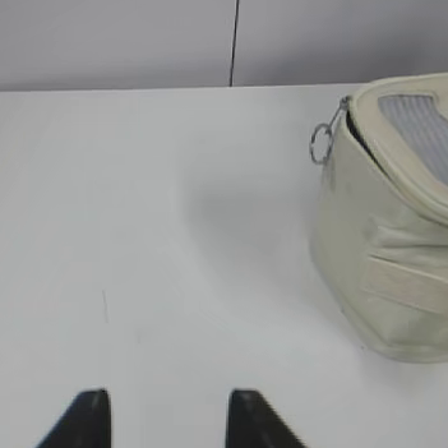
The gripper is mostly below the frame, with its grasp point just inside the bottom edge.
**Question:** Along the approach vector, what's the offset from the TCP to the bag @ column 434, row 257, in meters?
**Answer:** The bag @ column 434, row 257: 0.269 meters.

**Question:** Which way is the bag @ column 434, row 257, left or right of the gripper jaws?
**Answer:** Right, I think.

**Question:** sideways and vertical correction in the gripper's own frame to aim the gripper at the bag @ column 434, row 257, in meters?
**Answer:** Go 0.170 meters right and 0.062 meters down.

